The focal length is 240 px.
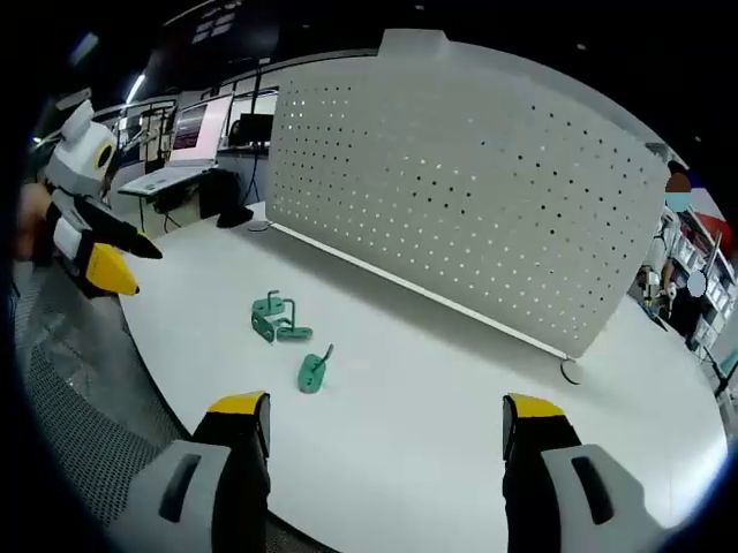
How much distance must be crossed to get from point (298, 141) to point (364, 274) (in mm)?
294

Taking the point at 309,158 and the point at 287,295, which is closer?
the point at 287,295

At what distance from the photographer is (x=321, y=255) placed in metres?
0.450

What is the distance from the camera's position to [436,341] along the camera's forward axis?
319 millimetres

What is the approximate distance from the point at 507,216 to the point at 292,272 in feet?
1.117

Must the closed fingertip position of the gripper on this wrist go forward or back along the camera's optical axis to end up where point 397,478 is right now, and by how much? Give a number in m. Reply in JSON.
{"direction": "forward", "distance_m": 0.031}

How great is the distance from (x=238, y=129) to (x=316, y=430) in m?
3.259

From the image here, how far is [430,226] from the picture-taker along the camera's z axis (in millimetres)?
353

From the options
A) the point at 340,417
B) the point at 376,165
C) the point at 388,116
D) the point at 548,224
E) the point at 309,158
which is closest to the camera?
the point at 340,417

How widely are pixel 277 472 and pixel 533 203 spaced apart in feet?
1.339

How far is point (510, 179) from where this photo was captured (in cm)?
27.0

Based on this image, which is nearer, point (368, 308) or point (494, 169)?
point (494, 169)

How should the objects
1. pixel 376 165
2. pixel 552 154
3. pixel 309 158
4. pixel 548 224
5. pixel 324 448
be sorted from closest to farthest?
1. pixel 324 448
2. pixel 552 154
3. pixel 548 224
4. pixel 376 165
5. pixel 309 158

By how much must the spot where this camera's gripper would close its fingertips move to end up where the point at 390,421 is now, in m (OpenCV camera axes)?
(-0.005, 0.079, 0.082)

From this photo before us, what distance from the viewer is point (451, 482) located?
0.522ft

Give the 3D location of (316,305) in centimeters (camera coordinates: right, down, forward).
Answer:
(-9.3, 3.2, 33.0)

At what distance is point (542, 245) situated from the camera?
0.285 metres

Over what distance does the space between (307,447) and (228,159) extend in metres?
2.986

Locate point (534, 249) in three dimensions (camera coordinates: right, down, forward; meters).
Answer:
(0.210, -0.047, 0.292)

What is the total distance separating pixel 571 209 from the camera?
0.244 m

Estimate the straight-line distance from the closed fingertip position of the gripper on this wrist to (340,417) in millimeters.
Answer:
116

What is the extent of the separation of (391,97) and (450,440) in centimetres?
44.6

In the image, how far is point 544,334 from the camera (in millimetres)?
330

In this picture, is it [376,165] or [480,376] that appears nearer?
[480,376]

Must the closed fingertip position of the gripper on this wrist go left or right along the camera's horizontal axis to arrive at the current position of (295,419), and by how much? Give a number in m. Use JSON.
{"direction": "left", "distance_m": 0.092}

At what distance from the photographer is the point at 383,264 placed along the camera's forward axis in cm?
42.2

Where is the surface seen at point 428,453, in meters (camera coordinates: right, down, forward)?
(0.042, 0.159, 0.184)
